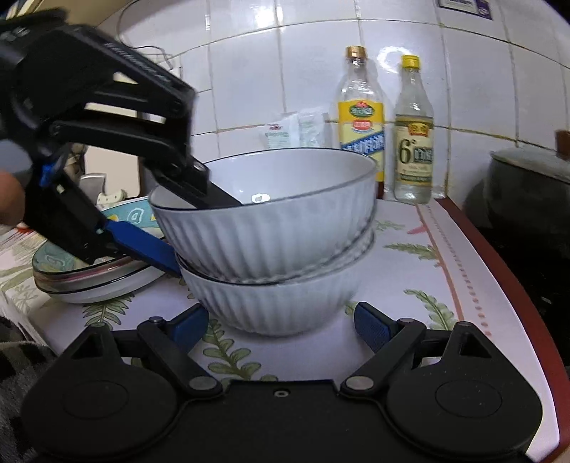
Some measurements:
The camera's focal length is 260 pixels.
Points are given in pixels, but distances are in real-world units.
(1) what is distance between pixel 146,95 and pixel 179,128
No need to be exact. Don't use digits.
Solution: Twenty-one millimetres.
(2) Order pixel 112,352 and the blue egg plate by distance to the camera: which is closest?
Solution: Not in the image.
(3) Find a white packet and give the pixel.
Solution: 296,130
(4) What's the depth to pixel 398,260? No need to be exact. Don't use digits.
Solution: Two hundred thirty-six millimetres.
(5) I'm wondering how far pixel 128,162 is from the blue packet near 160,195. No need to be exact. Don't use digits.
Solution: Not in view.
